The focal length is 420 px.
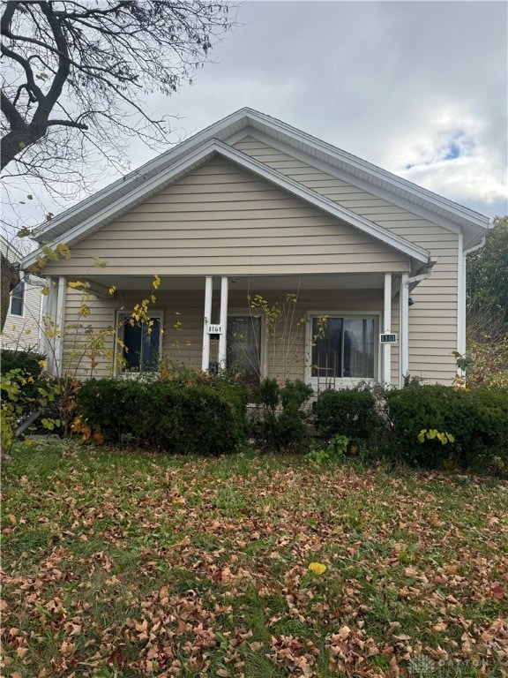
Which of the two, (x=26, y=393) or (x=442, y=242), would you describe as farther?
(x=442, y=242)

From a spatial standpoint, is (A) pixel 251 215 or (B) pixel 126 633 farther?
(A) pixel 251 215

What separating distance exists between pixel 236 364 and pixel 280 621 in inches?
239

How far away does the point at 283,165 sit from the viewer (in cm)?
1007

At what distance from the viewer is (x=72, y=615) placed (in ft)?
9.00

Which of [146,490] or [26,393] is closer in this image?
[146,490]

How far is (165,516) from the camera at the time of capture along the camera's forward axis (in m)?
4.21

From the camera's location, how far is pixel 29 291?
22.8m

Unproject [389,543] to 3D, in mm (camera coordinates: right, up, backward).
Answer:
(1214, -1832, -3744)

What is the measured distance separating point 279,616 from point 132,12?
10.6 meters

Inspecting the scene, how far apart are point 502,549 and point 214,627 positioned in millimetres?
2686

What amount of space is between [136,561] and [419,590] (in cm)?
217

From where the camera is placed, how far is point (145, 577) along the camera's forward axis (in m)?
3.17

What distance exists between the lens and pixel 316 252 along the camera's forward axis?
292 inches

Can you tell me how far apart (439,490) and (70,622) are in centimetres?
450

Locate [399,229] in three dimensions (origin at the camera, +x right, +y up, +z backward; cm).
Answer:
(326, 247, -938)

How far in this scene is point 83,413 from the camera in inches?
278

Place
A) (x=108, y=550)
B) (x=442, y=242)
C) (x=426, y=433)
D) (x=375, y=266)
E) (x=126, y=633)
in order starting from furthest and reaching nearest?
(x=442, y=242), (x=375, y=266), (x=426, y=433), (x=108, y=550), (x=126, y=633)

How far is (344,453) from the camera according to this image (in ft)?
21.7

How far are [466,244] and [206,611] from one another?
9.26 metres

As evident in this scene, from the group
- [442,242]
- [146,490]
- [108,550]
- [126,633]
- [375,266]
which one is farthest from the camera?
[442,242]

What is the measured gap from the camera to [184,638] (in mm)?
2555

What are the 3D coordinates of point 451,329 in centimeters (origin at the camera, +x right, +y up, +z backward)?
(431, 20, -909)
